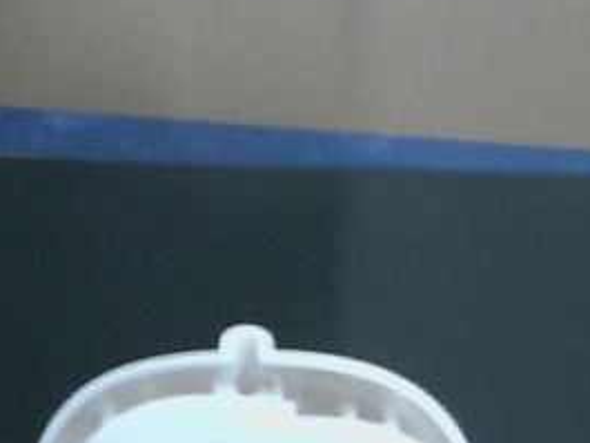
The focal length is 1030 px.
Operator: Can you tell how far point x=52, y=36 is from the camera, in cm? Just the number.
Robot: 20.9
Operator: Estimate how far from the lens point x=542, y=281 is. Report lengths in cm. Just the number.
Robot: 22.4
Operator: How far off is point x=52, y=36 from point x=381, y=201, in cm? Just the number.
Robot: 7.7
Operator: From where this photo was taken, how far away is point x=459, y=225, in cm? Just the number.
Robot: 22.1
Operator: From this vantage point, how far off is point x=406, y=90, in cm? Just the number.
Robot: 22.1
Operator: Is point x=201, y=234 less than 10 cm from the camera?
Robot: no
